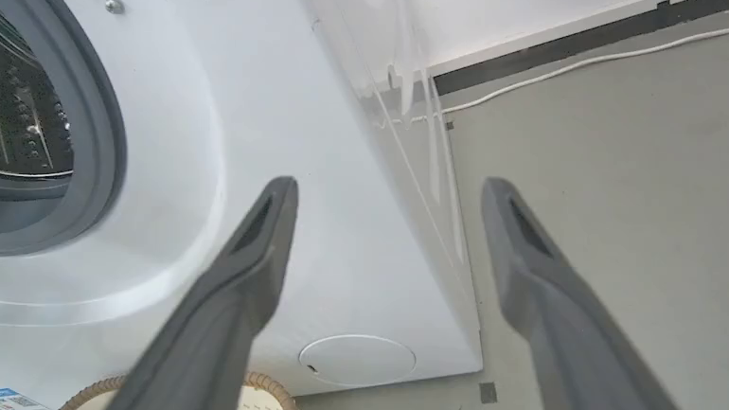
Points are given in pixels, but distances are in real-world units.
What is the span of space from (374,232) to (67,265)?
0.897ft

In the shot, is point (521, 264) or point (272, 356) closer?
point (521, 264)

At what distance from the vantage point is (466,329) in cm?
43.0

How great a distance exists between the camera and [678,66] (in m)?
0.68

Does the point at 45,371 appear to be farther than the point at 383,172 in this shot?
Yes

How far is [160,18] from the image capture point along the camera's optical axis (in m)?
0.23

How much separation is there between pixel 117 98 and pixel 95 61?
0.088 feet

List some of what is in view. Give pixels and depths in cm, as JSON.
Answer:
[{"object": "washing machine", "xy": [200, 113], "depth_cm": 27.4}]

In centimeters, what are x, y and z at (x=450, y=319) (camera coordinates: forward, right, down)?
(40.6, 7.3, 9.7)

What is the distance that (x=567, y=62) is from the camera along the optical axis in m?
0.78

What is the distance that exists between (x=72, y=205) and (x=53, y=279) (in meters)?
0.12

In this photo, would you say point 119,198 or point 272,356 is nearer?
point 119,198

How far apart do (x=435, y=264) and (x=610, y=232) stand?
1.016 feet

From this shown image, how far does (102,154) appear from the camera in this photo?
0.31 metres

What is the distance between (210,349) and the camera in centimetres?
7.0

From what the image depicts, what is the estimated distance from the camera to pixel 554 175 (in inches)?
25.19

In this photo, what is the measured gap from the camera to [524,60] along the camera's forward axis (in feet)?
2.61

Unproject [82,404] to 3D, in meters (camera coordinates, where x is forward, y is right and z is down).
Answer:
(0.484, -0.285, 0.201)
